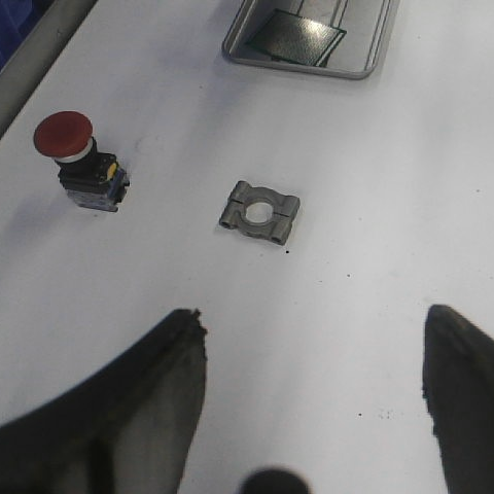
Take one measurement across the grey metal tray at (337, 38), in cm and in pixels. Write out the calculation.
Actual span ≈ 15.2 cm
Opposite edges: (225, 39), (386, 39)
Span in the image = 386 - 225 = 161 px
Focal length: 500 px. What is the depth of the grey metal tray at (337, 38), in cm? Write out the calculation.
Depth = focal length × actual span / span in the image = 500 × 15.2 / 161 = 47.2 cm
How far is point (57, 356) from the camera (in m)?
0.338
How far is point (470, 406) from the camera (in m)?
0.090
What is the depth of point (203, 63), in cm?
48.0
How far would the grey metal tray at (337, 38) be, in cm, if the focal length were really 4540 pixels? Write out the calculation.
Depth = focal length × actual span / span in the image = 4540 × 15.2 / 161 = 428.6 cm
